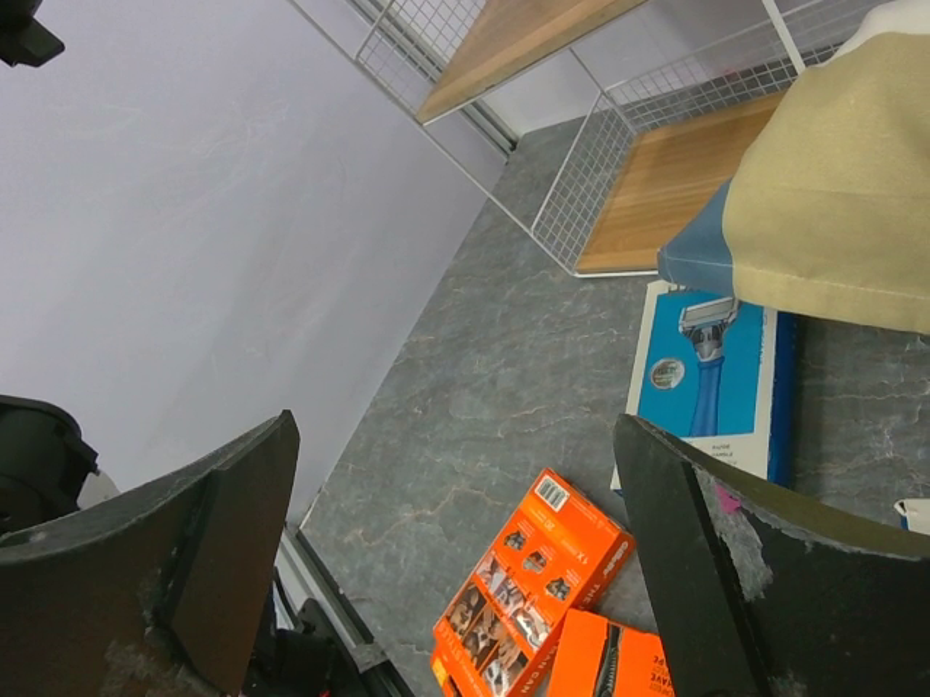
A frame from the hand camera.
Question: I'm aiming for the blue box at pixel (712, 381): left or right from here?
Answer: right

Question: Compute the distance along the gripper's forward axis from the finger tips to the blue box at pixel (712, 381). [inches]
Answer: 6.4 in

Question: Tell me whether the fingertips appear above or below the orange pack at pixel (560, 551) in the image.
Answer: above

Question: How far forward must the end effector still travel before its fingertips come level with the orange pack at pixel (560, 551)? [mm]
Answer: 83 mm

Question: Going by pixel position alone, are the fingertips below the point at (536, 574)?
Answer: no

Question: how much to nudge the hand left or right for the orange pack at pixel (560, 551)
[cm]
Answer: 7.7 cm right

